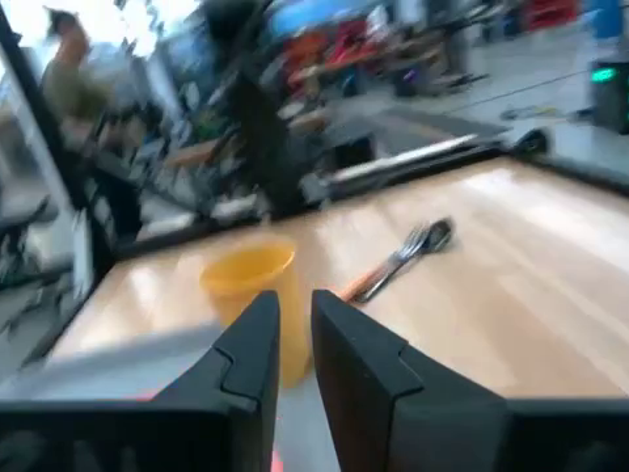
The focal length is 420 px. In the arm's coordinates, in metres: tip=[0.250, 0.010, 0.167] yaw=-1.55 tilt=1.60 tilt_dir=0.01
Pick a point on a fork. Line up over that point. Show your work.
Fork: at (388, 273)
Going straight down, the gripper lands: below the picture
Offset right in the picture ≈ 0.087 m
Offset up in the picture ≈ 0.350 m
Picture right, in the arm's axes = (cos(yaw), sin(yaw)) = (cos(-1.55), sin(-1.55)) = (0.021, -1.000)
Picture up, in the arm's axes = (-sin(yaw), cos(yaw)) = (1.000, 0.021)
Move = offset right × picture right + offset up × picture up = 0.087 × (0.021, -1.000) + 0.350 × (1.000, 0.021) = (0.352, -0.080) m
Target = tip + move = (0.250, 0.010) + (0.352, -0.080) = (0.602, -0.070) m
Length of the move = √(0.352² + (-0.080)²) = 0.361 m
Lined up before moving (within 0.02 m)? 0.361 ≥ 0.02, so no
